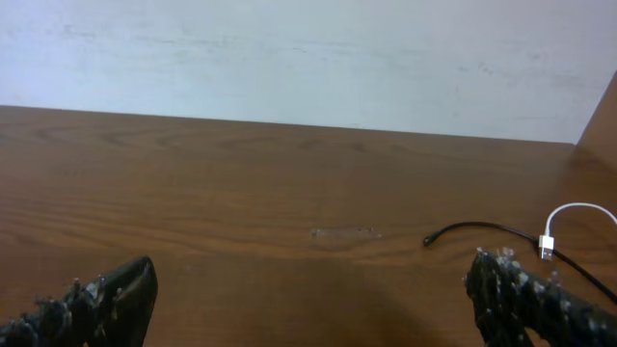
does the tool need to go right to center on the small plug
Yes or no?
Yes.
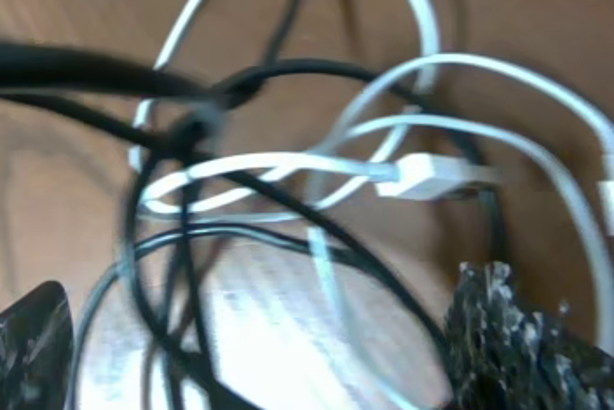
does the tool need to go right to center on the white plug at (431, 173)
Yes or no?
Yes.
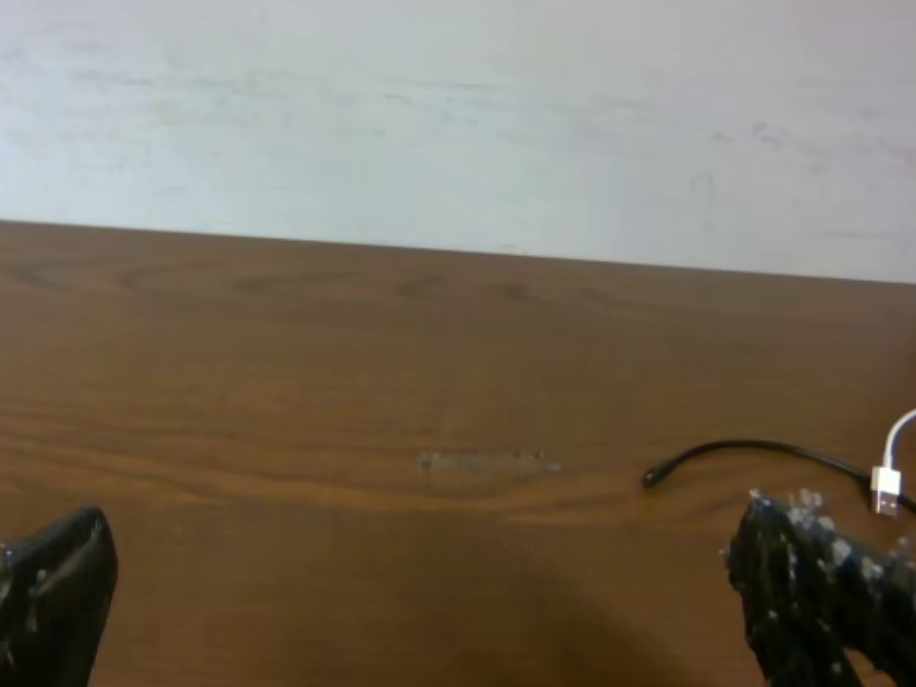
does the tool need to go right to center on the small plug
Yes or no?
Yes.
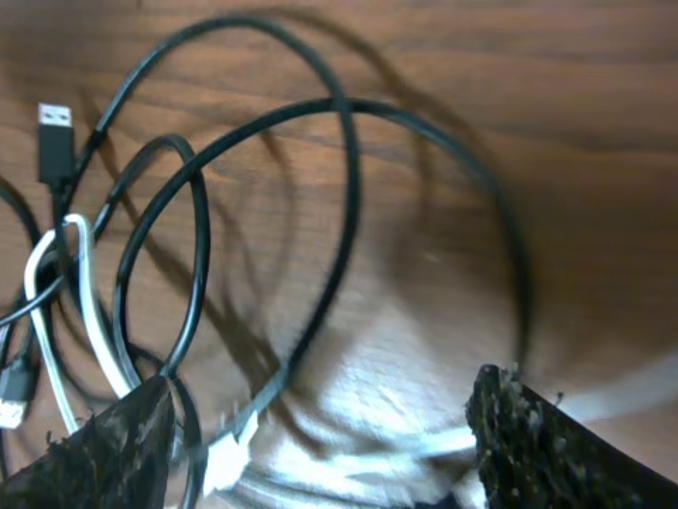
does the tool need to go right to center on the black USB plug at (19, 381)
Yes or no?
No.
